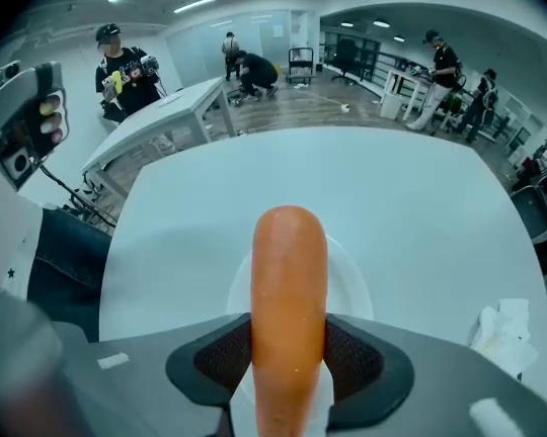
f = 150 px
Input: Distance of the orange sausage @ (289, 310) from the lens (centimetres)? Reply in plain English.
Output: From the lens, the orange sausage @ (289, 310) is about 7.0 centimetres away.
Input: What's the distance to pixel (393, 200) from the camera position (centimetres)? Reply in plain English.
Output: The z-distance from the camera to pixel (393, 200) is 18.0 centimetres.
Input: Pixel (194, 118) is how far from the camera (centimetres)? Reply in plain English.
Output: Measured from the camera, pixel (194, 118) is 50.8 centimetres away.
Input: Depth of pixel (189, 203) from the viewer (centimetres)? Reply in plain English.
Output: The camera is separated from pixel (189, 203) by 22.5 centimetres.
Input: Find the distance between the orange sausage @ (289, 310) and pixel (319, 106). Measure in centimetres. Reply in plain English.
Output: From the orange sausage @ (289, 310) to pixel (319, 106) it is 265.3 centimetres.
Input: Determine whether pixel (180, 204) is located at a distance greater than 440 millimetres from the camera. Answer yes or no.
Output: No
